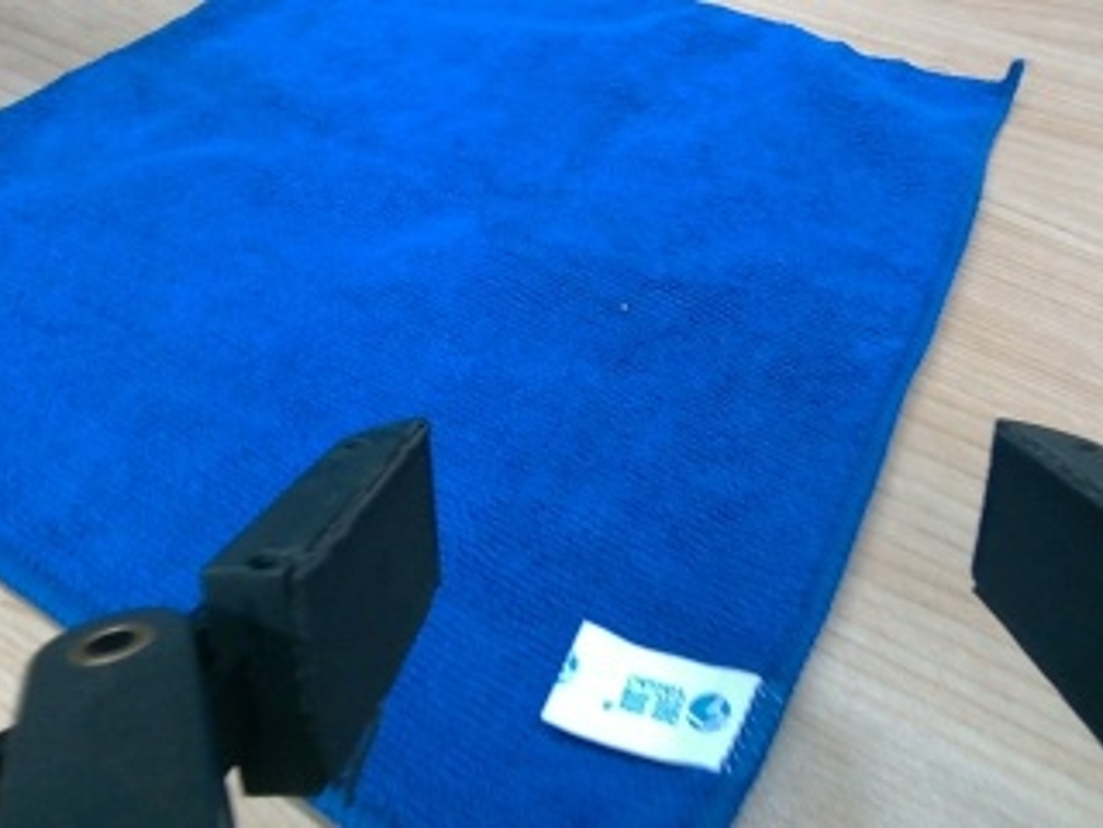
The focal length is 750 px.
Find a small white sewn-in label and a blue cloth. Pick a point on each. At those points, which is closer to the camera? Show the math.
Small white sewn-in label: pixel (653, 702), depth: about 14.3 cm
Blue cloth: pixel (570, 229), depth: about 22.2 cm
Depths: 14.3 < 22.2
Closer to the camera: small white sewn-in label
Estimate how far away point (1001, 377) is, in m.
0.193
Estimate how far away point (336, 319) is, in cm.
20.0
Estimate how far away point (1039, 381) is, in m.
0.193
